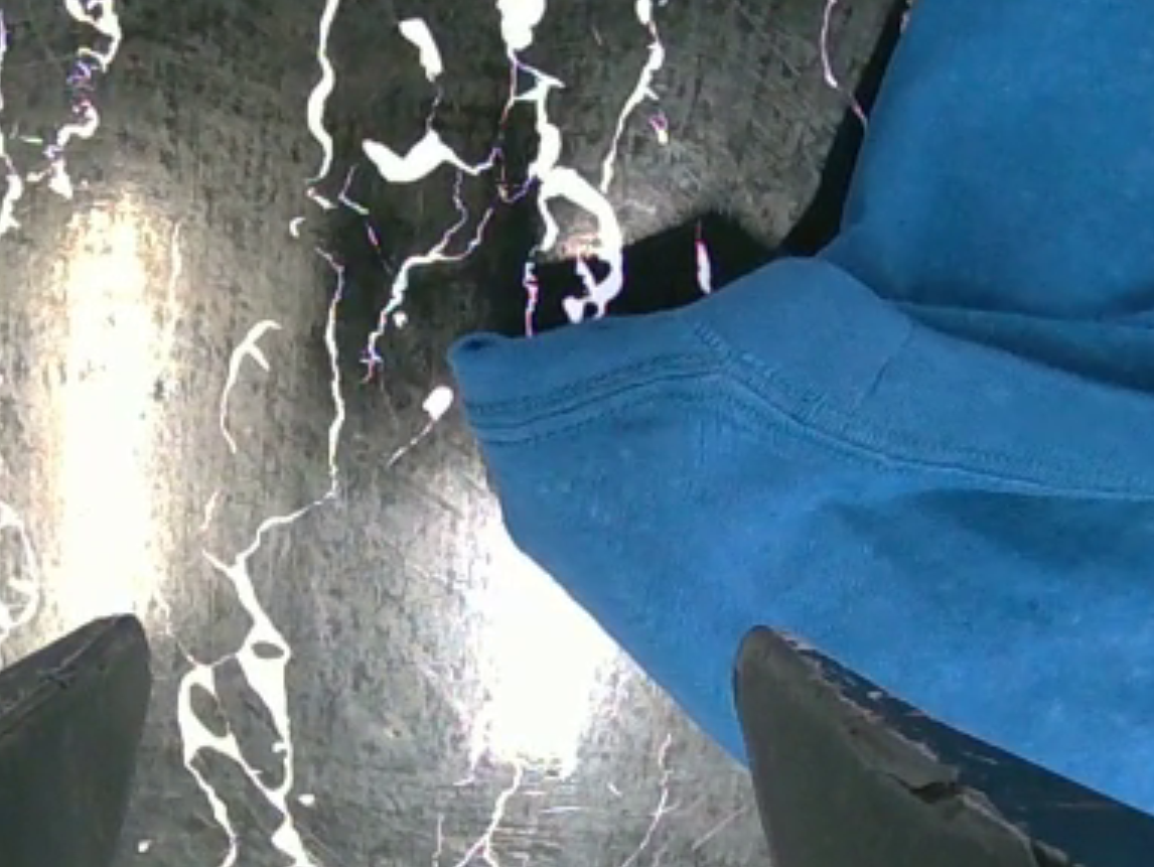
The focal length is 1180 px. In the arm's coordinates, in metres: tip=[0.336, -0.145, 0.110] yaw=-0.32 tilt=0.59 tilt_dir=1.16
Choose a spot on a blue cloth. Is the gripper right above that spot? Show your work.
Blue cloth: pixel (1061, 448)
Going straight down, the gripper lands at: (416, 464)
Error right in the image ≈ 0.116 m
Error up in the image ≈ 0.013 m
Image right, in the arm's axes = (cos(yaw), sin(yaw)) = (cos(-0.32), sin(-0.32)) = (0.949, -0.315)
Image up, in the arm's axes = (-sin(yaw), cos(yaw)) = (0.315, 0.949)
Move = error right × image right + error up × image up = 0.116 × (0.949, -0.315) + 0.013 × (0.315, 0.949) = (0.114, -0.024) m
Target = tip + move = (0.336, -0.145) + (0.114, -0.024) = (0.450, -0.169) m
Distance to move = √(0.114² + (-0.024)²) = 0.116 m
Lined up (within 0.02 m)? 0.116 ≥ 0.02, so no
